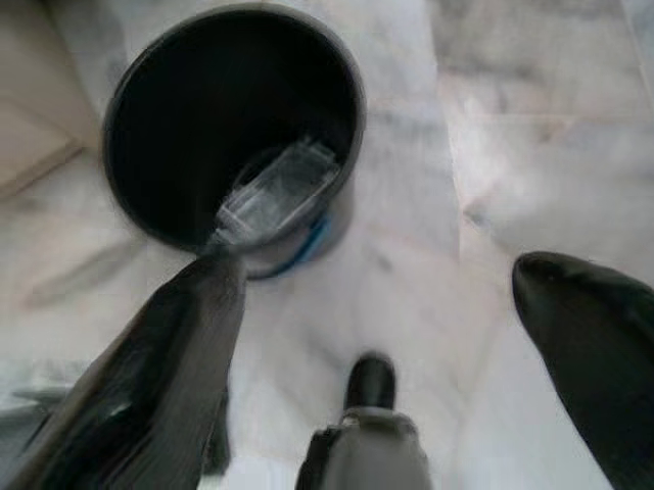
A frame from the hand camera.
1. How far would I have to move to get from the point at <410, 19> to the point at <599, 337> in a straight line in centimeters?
75.4 cm.
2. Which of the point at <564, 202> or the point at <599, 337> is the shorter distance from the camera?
The point at <599, 337>.
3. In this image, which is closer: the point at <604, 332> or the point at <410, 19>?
The point at <604, 332>.
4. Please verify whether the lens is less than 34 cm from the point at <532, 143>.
No.
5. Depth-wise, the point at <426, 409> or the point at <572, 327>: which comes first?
The point at <572, 327>.
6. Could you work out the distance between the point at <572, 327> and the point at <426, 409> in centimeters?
58.7 cm.
